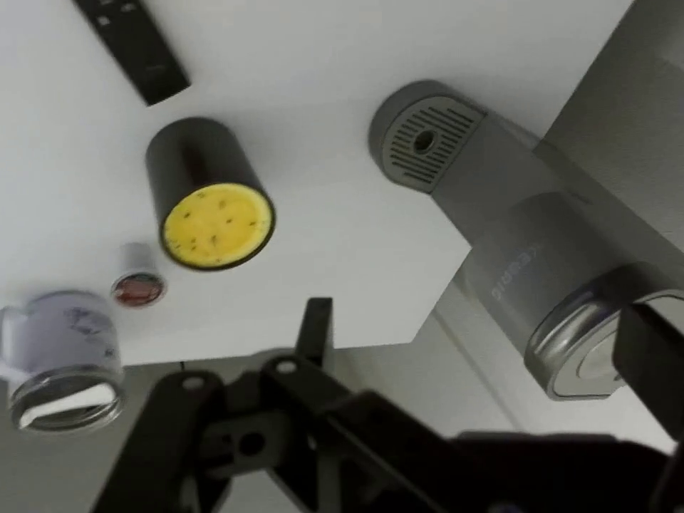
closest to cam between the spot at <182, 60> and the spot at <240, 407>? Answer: spot at <240, 407>
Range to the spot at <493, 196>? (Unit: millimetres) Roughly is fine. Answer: 512
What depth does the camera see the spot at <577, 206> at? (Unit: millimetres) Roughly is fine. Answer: 381
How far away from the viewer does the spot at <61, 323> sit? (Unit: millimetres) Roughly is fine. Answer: 491
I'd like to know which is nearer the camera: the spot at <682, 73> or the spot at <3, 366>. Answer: spot at <3, 366>
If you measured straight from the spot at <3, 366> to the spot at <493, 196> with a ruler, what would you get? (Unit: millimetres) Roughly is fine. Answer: 456
